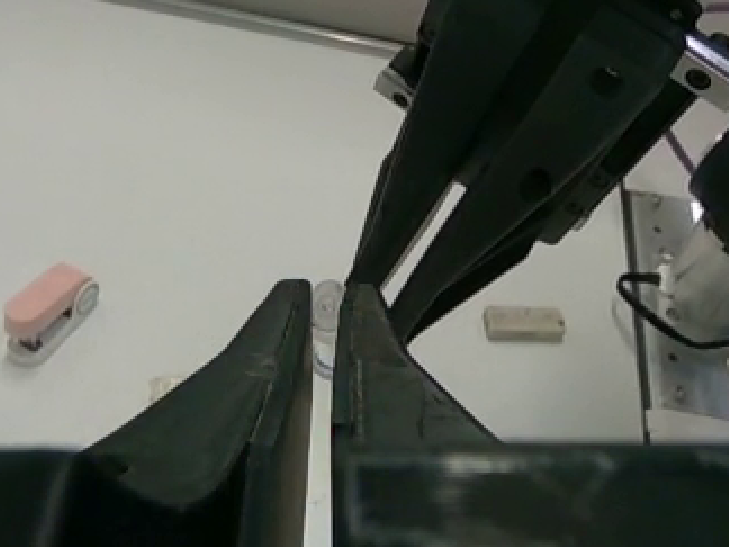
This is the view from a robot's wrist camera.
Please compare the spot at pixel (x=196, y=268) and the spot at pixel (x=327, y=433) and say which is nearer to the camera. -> The spot at pixel (x=327, y=433).
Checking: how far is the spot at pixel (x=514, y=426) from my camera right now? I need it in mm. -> Around 563 millimetres.
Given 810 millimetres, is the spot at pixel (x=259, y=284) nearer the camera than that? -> Yes.
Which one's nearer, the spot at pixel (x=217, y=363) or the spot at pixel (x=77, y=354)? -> The spot at pixel (x=217, y=363).
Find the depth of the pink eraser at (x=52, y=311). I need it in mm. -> Around 526 millimetres.
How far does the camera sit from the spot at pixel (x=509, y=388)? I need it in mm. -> Around 581 millimetres.
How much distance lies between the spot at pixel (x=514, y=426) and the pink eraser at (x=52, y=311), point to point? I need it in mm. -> Around 292 millimetres.
